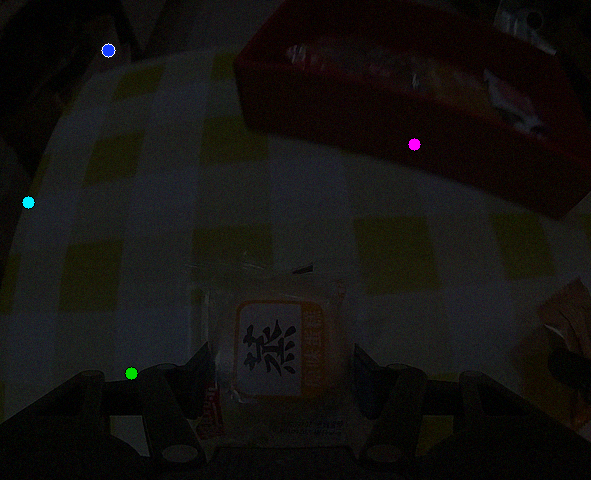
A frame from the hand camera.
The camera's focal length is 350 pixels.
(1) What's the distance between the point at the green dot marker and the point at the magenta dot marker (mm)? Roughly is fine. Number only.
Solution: 247
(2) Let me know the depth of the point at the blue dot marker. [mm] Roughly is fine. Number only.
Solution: 494
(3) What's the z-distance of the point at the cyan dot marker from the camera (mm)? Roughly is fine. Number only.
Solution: 254
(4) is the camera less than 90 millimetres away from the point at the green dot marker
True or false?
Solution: False
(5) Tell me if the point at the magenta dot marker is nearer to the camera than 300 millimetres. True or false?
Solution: True
